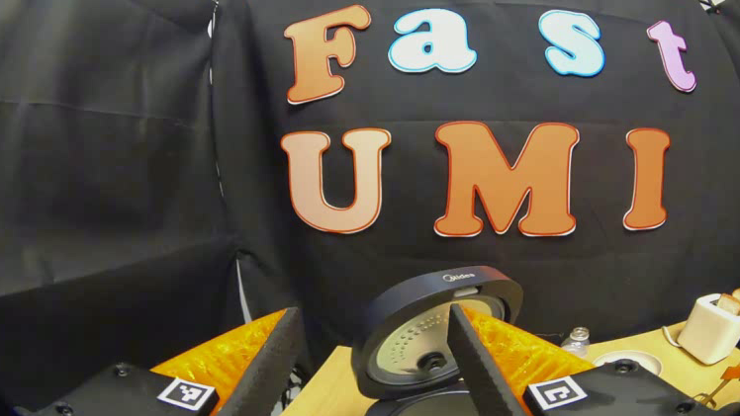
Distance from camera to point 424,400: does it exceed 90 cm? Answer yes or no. no
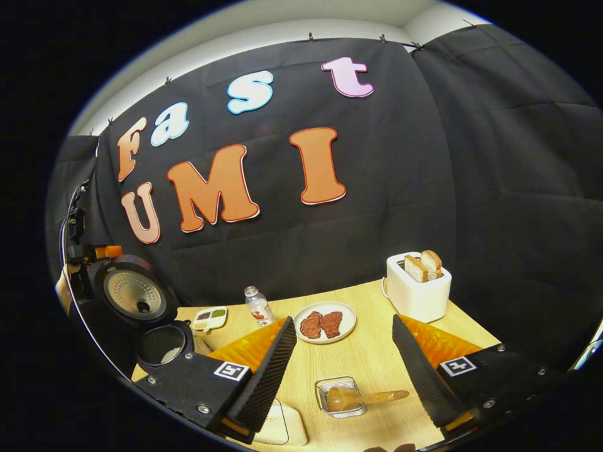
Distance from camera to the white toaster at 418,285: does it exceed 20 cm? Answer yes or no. yes
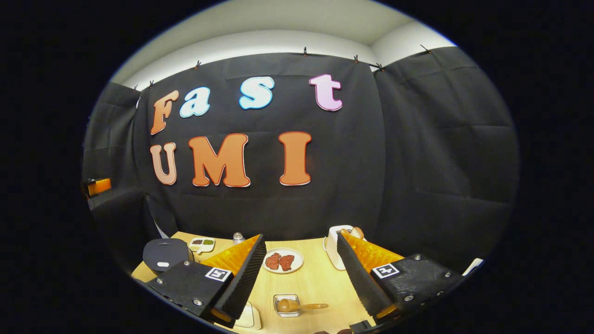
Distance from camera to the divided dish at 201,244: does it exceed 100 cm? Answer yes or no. no
